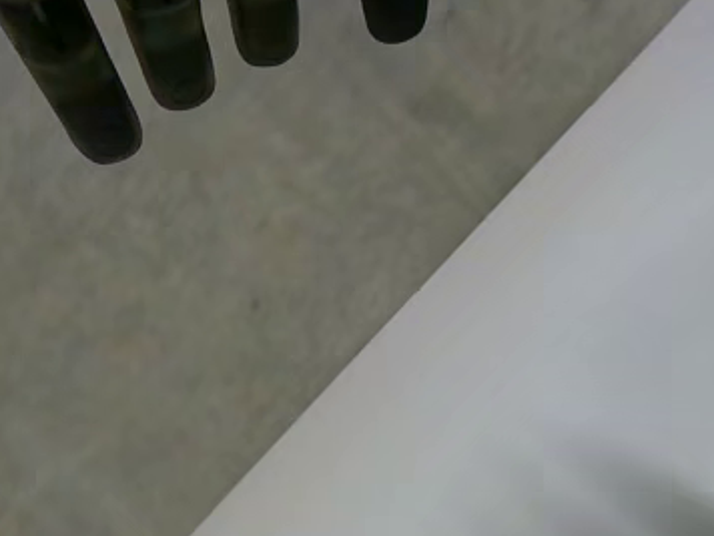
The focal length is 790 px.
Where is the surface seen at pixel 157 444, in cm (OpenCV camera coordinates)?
(-17.6, 15.7, 70.2)

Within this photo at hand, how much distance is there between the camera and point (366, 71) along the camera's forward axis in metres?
0.70

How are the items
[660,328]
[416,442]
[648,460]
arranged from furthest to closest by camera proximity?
[416,442] → [660,328] → [648,460]

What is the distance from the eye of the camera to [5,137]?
0.65m

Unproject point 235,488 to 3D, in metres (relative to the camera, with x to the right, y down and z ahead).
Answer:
(-0.110, 0.201, 0.710)

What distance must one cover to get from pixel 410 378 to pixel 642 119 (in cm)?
27.0

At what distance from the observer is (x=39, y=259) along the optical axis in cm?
66.7

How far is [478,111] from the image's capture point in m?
0.73

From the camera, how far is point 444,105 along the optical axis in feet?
2.37

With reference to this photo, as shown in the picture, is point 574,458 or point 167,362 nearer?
point 574,458

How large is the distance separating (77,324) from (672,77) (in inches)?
20.89

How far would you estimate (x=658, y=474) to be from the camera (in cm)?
29.6

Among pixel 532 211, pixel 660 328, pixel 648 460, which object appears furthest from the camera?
pixel 532 211

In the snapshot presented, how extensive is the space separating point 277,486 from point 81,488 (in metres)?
0.19

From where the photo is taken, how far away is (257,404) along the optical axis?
2.350 feet

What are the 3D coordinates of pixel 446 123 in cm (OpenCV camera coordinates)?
(8.2, -13.0, 72.5)

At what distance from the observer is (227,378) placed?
0.71 metres

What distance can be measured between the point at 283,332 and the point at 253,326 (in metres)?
0.03

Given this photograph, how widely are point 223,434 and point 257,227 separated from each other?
0.19m

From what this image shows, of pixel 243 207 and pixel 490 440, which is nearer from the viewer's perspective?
pixel 490 440

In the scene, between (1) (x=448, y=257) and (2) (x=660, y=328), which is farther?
(1) (x=448, y=257)

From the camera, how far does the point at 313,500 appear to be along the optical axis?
1.779 ft

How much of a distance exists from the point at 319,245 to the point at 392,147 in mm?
109
